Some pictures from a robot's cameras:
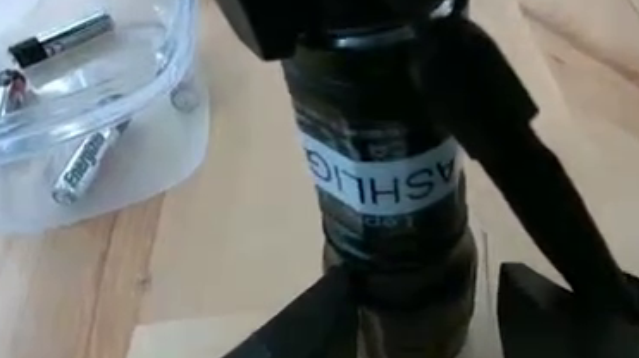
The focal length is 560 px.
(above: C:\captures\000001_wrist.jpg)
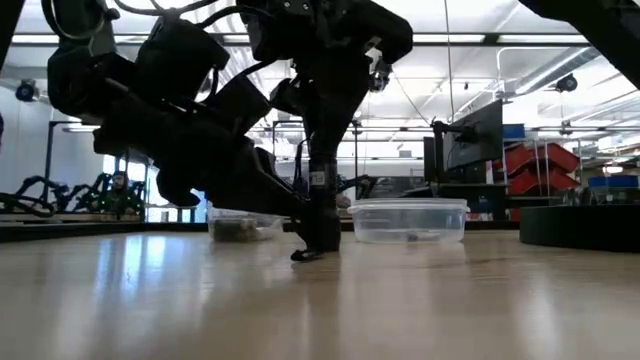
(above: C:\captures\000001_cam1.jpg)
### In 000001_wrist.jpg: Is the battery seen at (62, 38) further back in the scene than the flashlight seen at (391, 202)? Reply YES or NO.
YES.

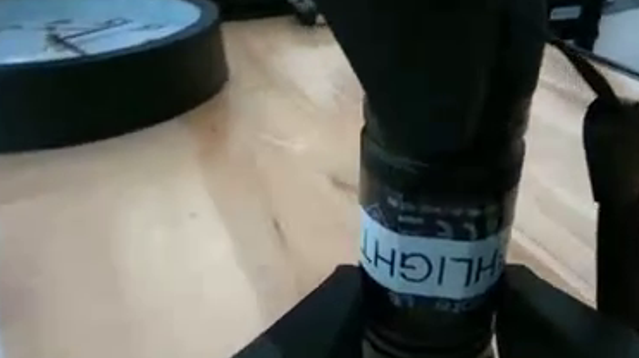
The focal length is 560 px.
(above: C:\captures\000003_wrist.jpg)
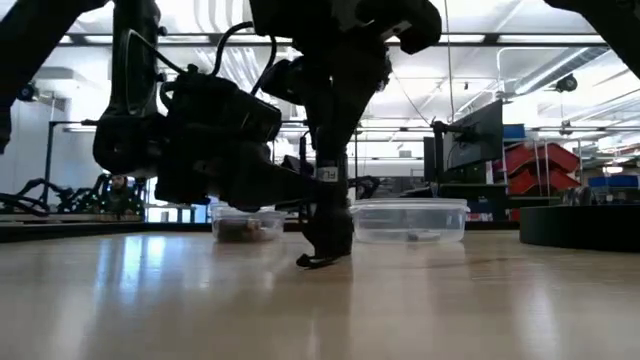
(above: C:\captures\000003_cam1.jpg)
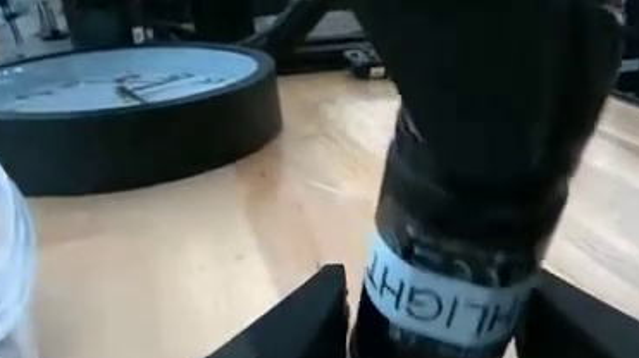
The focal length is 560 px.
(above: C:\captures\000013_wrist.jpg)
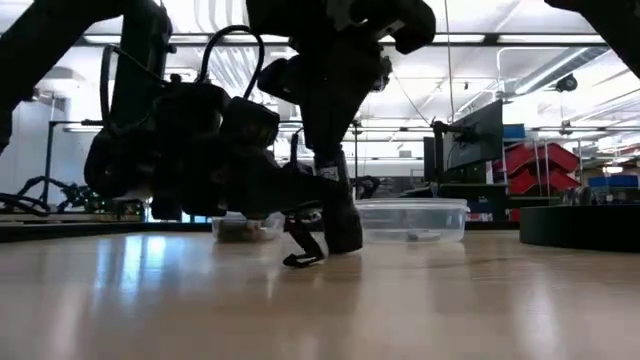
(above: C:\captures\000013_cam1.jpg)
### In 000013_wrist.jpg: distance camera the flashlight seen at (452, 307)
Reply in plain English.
Roughly 7.9 cm.

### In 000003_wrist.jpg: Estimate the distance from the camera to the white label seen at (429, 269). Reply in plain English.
Around 8.6 cm.

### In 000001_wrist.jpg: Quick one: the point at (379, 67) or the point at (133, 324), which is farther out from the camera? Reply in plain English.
The farther one is the point at (133, 324).

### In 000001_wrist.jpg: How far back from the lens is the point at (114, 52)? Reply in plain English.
Looks like 24.4 cm.

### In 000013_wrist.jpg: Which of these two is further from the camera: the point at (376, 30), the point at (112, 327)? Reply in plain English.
That would be the point at (112, 327).

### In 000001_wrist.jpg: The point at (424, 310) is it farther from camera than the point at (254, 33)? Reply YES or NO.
YES.

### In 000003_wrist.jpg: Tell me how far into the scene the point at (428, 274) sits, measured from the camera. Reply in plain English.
8.7 cm.

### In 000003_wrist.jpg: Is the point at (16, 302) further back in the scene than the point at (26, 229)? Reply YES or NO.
NO.

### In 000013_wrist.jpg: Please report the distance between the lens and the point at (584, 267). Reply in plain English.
About 21.4 cm from the camera.

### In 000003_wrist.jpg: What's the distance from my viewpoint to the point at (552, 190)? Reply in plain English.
The point at (552, 190) sits about 24.5 cm away.

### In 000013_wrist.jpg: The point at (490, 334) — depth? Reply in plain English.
The camera is 8.1 cm from the point at (490, 334).

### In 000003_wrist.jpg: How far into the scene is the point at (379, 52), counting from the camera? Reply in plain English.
I'd say 7.1 cm.

